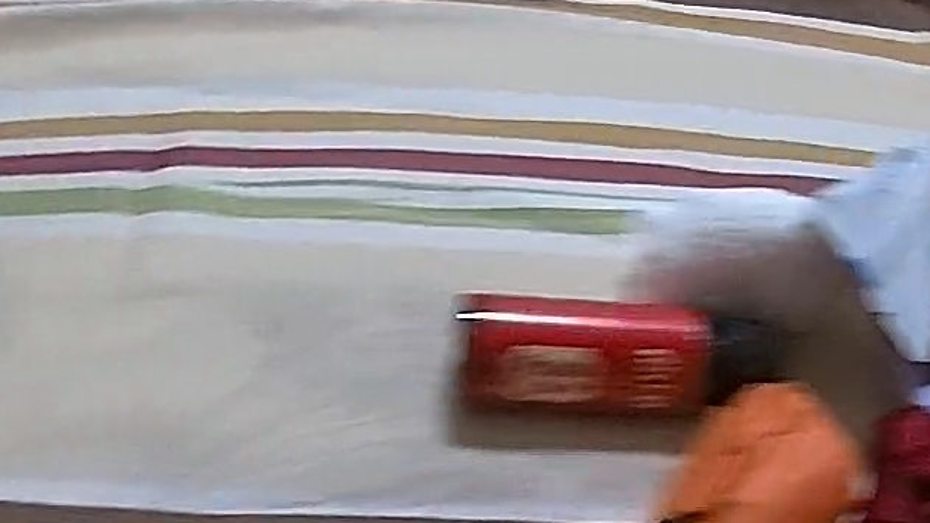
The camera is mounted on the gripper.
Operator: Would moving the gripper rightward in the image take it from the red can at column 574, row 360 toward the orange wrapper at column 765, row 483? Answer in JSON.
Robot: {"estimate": "yes"}
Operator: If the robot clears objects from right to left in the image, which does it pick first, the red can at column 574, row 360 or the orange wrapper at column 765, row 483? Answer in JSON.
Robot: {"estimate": "the orange wrapper"}
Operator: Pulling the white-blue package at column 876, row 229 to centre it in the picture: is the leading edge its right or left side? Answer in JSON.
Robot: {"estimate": "left"}
